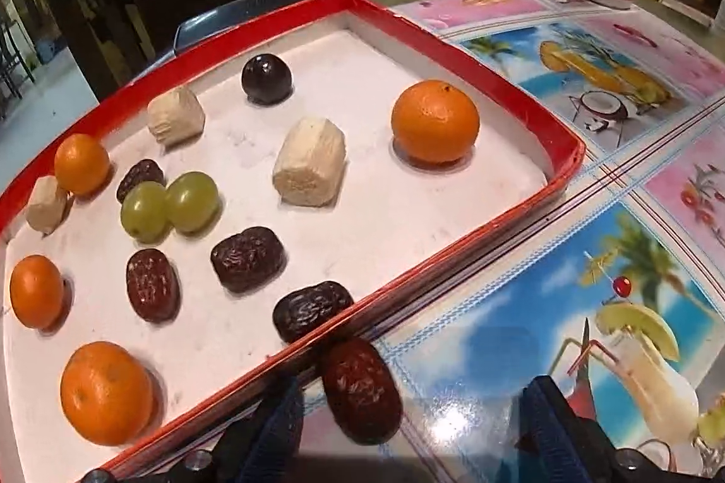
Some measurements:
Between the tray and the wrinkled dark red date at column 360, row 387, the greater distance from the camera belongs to the tray.
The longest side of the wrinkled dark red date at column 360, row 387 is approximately 32 millimeters.
